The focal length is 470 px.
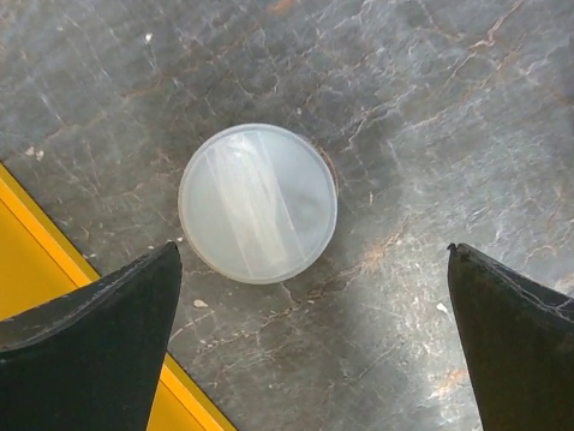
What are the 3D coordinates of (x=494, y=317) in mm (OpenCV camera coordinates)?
(49, 24, 109)

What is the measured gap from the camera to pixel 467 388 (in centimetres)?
30.9

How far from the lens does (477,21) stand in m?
0.275

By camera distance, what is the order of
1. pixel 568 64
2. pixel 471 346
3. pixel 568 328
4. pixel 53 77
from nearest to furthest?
pixel 568 328, pixel 471 346, pixel 568 64, pixel 53 77

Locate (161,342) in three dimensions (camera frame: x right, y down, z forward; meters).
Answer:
(-0.035, 0.036, 0.135)

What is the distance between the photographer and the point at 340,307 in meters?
0.312

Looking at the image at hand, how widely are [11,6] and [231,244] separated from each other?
229 mm

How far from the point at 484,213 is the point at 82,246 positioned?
0.268 metres

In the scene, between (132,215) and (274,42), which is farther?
(132,215)

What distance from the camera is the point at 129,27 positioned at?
0.302m

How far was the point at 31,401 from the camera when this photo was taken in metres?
0.075

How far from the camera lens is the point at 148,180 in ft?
1.034

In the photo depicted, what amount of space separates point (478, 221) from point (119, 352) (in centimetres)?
24.6

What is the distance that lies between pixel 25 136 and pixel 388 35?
24.6cm

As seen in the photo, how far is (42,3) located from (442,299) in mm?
322

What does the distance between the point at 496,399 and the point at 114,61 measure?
0.292m

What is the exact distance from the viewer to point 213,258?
0.741ft

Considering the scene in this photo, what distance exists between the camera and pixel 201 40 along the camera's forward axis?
29.8 cm

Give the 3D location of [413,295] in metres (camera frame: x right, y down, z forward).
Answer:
(0.083, 0.053, 0.304)

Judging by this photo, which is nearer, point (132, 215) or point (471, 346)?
point (471, 346)

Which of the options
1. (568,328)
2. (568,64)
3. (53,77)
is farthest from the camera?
(53,77)

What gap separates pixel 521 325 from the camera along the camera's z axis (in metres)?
0.094

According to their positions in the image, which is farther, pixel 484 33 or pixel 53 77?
pixel 53 77
